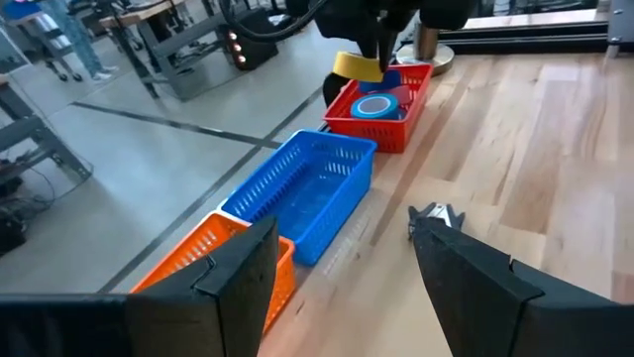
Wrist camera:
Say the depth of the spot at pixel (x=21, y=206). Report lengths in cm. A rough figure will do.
230 cm

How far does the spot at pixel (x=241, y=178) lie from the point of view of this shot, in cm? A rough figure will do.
200 cm

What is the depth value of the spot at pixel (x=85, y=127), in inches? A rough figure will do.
132 in

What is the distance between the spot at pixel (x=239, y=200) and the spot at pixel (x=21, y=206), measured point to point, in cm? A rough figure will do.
285 cm

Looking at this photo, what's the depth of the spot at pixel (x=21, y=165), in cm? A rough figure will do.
238 cm

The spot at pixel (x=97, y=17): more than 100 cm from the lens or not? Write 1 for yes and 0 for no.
1

